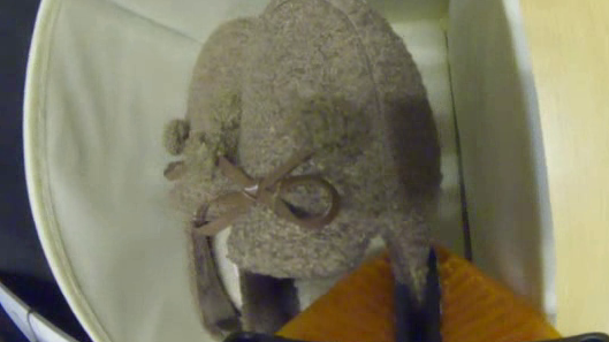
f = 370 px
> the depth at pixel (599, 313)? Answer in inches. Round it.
approximately 8 in
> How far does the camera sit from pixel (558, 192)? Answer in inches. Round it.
approximately 9 in
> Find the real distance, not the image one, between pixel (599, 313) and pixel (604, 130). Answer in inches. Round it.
approximately 7 in
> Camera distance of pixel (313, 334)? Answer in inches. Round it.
approximately 4 in
